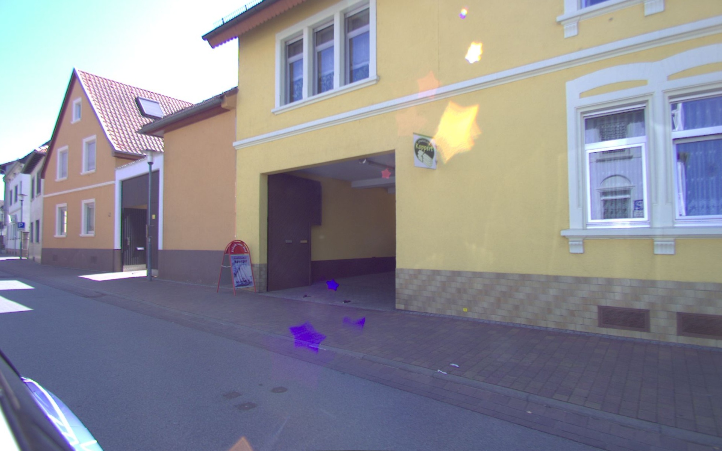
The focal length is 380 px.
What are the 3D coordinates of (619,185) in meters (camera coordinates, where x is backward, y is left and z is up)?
(-5.97, -4.20, 0.61)

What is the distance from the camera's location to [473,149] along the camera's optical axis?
682 centimetres

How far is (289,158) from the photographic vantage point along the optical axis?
9.69m

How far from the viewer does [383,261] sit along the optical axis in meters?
15.8

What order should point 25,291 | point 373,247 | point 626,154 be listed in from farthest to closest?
point 373,247 > point 25,291 > point 626,154

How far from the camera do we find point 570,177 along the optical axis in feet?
19.3

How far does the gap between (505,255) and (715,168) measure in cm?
304

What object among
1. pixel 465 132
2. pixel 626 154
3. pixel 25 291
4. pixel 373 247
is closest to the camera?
pixel 626 154

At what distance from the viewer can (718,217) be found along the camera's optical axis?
499 cm

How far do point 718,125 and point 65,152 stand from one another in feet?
86.8

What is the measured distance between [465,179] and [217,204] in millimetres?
7854

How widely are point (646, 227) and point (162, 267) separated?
1374 centimetres

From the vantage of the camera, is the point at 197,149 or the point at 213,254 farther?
the point at 197,149

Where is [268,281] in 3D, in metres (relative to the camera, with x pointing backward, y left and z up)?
(-10.67, 2.47, -1.58)

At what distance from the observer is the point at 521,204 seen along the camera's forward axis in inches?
248

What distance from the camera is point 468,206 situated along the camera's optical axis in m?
6.85

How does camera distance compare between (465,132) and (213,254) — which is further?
(213,254)

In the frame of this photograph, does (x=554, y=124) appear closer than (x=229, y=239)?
Yes

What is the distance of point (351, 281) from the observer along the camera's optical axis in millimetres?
12524

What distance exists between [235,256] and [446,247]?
5.73 metres

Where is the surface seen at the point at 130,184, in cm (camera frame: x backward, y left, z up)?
(-1601, 960, 166)

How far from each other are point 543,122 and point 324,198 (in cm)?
833

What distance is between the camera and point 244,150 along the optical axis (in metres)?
10.8
